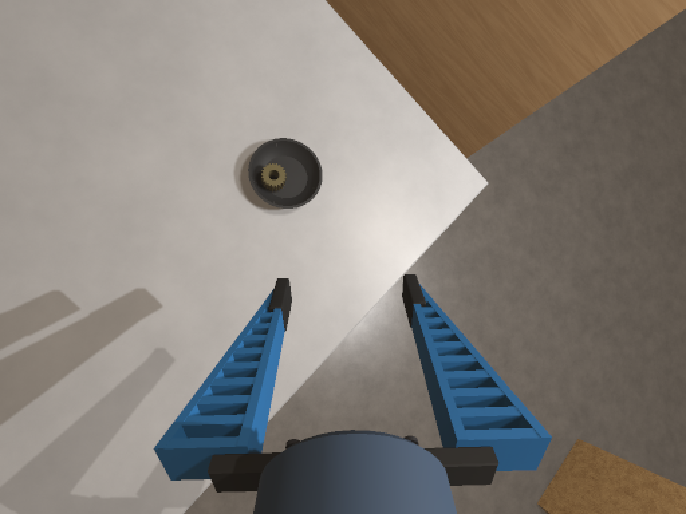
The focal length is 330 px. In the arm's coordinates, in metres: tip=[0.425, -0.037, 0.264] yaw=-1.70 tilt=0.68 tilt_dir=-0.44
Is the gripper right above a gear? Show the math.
Gear: pixel (275, 173)
Going straight down, the gripper lands at: (308, 291)
Offset right in the image ≈ -0.035 m
Offset up in the image ≈ 0.127 m
Image right, in the arm's axes = (cos(yaw), sin(yaw)) = (cos(-1.70), sin(-1.70)) = (-0.129, -0.992)
Image up, in the arm's axes = (-sin(yaw), cos(yaw)) = (0.992, -0.129)
Move = offset right · image right + offset up · image up = -0.035 · (-0.129, -0.992) + 0.127 · (0.992, -0.129) = (0.130, 0.018) m
Target = tip + move = (0.425, -0.037) + (0.130, 0.018) = (0.555, -0.019) m
Length of the move = √(0.130² + 0.018²) = 0.131 m
Lined up (within 0.02 m)? 0.131 ≥ 0.02, so no
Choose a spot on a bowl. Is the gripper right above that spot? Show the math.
Bowl: pixel (296, 169)
Going straight down, the gripper lands at: (308, 291)
Offset right in the image ≈ -0.011 m
Offset up in the image ≈ 0.137 m
Image right, in the arm's axes = (cos(yaw), sin(yaw)) = (cos(-1.70), sin(-1.70)) = (-0.129, -0.992)
Image up, in the arm's axes = (-sin(yaw), cos(yaw)) = (0.992, -0.129)
Move = offset right · image right + offset up · image up = -0.011 · (-0.129, -0.992) + 0.137 · (0.992, -0.129) = (0.137, -0.007) m
Target = tip + move = (0.425, -0.037) + (0.137, -0.007) = (0.562, -0.044) m
Length of the move = √(0.137² + (-0.007)²) = 0.137 m
Lined up (within 0.02 m)? 0.137 ≥ 0.02, so no
